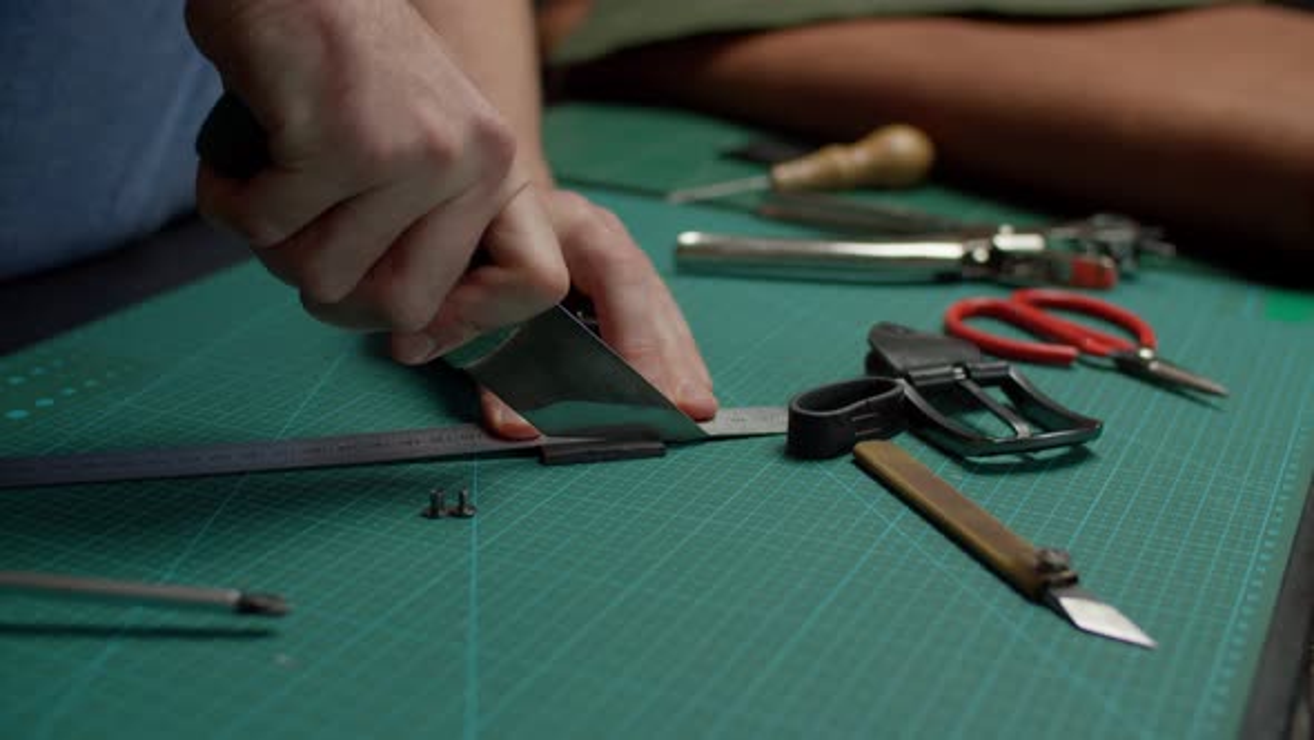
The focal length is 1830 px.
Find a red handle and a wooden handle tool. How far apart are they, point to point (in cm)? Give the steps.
Red handle: at (1047, 326), depth ≈ 75.0 cm
Wooden handle tool: at (996, 542), depth ≈ 57.6 cm
Gap across the image ≈ 9.0 cm
Depth gap = 75.0 - 57.6 = 17.4 cm
Distance = √(gap across the image² + depth gap²) = √(9.0² + 17.4²) = 19.6 cm
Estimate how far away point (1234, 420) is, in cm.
68.3
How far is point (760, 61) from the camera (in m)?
1.084
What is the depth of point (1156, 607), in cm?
55.9
